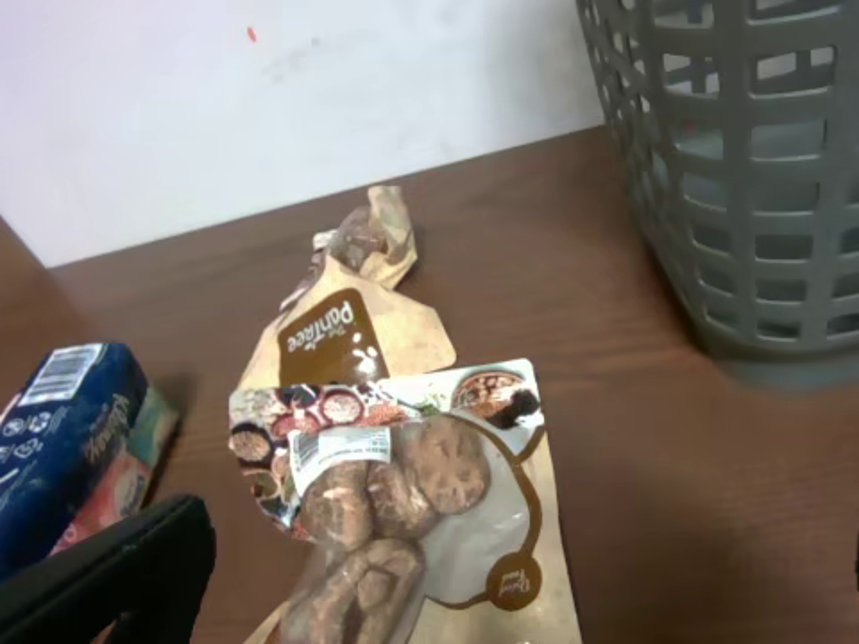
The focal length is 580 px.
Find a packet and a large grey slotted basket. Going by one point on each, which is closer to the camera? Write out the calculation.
Packet: at (408, 482), depth ≈ 25.8 cm
Large grey slotted basket: at (831, 126), depth ≈ 17.4 cm
Depths: 17.4 < 25.8
Closer to the camera: large grey slotted basket
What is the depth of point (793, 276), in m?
0.225
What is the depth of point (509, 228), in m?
0.486
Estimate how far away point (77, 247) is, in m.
0.675
